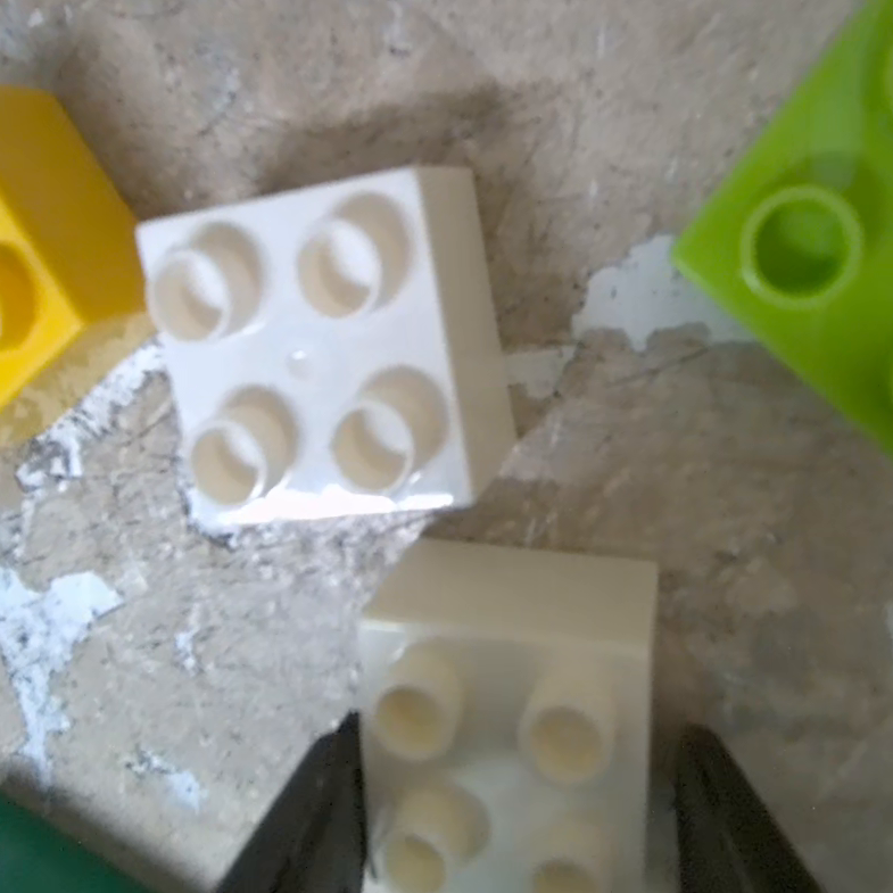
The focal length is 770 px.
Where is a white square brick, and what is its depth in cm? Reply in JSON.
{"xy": [503, 637], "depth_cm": 8.0}
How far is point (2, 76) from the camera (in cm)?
10.3
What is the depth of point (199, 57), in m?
0.096
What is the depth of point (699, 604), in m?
0.094
